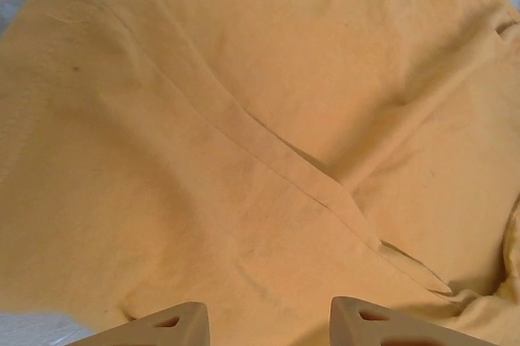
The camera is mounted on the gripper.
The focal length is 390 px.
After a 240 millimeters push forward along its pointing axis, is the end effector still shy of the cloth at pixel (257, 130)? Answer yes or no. No
